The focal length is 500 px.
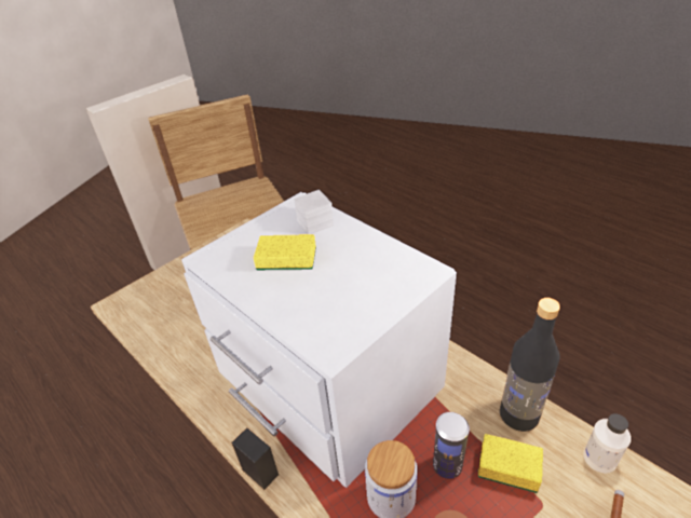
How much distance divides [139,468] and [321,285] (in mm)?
1345

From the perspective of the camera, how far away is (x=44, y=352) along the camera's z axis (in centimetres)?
221.8

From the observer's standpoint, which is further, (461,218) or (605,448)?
(461,218)

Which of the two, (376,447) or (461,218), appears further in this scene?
(461,218)

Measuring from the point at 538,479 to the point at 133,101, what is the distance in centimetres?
205.9

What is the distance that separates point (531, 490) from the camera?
2.827ft

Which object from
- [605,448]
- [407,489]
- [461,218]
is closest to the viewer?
[407,489]

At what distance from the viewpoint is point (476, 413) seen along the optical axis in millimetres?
989

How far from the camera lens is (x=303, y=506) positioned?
872 mm

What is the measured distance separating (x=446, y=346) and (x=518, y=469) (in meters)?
0.240

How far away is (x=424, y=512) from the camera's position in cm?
85.1

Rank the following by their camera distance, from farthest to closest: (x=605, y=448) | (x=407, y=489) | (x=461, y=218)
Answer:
(x=461, y=218)
(x=605, y=448)
(x=407, y=489)

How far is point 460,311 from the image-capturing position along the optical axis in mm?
2245

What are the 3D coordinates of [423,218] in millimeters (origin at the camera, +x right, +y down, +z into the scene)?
(437, -226, 2806)

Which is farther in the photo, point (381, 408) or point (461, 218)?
point (461, 218)

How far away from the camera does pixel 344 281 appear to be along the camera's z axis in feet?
2.764

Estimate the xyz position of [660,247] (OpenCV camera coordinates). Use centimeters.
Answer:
(155.9, -5.6, 248.8)

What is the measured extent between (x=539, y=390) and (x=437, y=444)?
201 mm

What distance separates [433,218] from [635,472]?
2011mm

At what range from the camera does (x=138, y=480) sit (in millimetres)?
1732

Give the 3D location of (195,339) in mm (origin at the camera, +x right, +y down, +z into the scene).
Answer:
(-354, 190, 1189)

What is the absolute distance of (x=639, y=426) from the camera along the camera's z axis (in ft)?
5.791

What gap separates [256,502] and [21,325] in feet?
4.930
